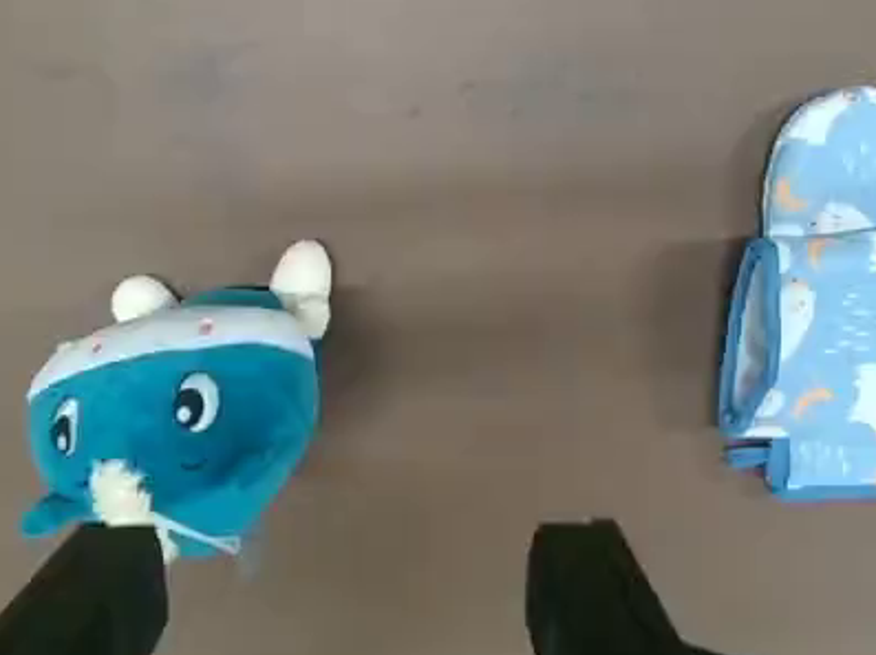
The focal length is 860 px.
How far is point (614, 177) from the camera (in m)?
0.52
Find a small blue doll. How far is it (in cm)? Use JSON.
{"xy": [173, 420], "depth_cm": 36.4}
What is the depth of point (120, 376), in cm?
37.5
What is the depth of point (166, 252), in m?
0.53
